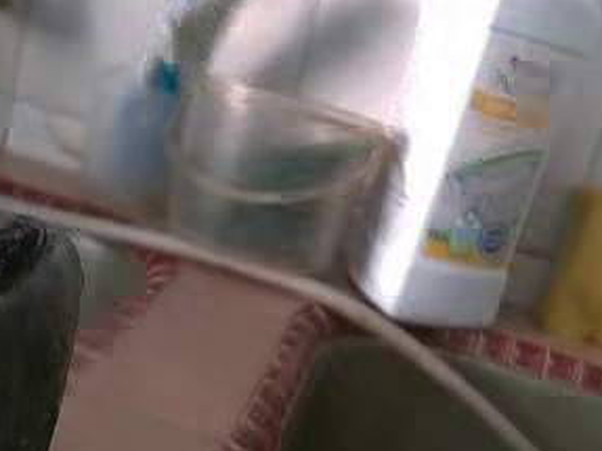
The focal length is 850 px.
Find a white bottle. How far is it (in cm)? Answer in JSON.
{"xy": [506, 28], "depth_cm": 41.3}
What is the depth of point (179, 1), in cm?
45.9
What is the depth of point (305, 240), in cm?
44.5
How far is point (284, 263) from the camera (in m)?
0.448
